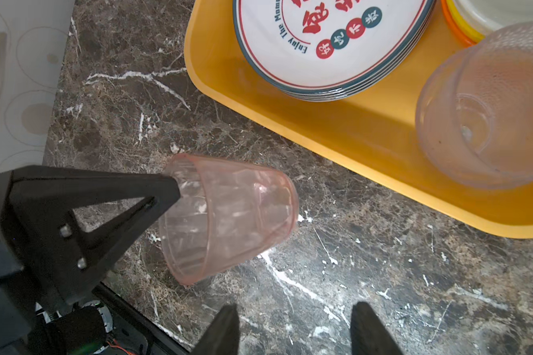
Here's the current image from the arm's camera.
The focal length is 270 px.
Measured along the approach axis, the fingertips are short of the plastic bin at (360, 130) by 19.9 centimeters.
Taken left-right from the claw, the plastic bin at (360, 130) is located 7.0 centimeters right.
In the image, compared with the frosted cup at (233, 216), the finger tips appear lower.
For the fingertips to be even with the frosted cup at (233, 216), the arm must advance 7.3 centimeters.
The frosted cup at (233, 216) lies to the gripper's left.
